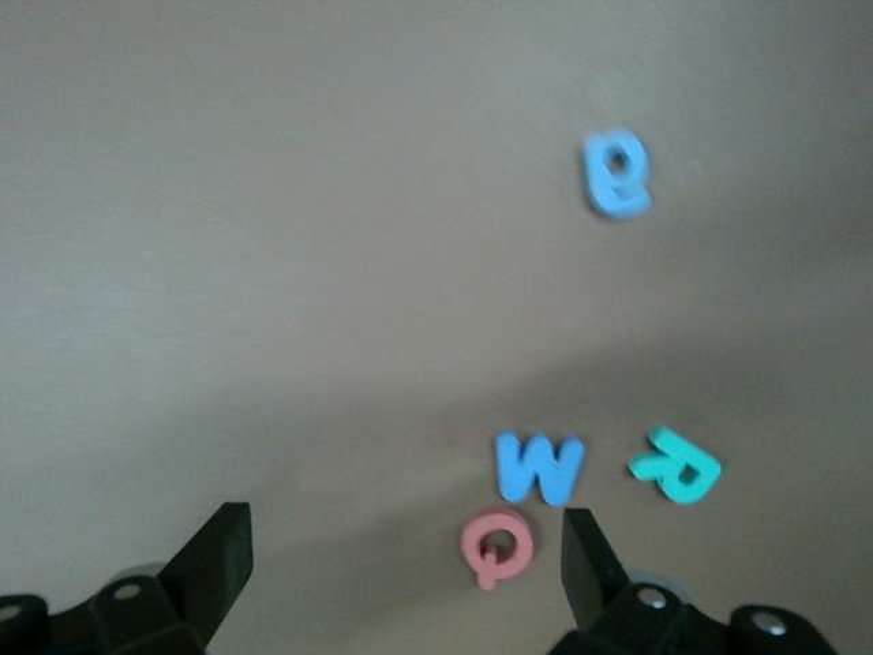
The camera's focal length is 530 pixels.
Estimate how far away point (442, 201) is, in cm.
23.0
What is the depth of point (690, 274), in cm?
22.9
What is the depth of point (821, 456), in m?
0.238
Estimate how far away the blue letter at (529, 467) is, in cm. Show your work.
Real span ≈ 3.6 cm
Edges: (497, 464), (577, 472)
Apparent span = √((577 − 497)² + (472 − 464)²) = 80 px
Distance from the camera = focal length × real span ÷ apparent span = 530 × 3.6 ÷ 80 = 23.9 cm
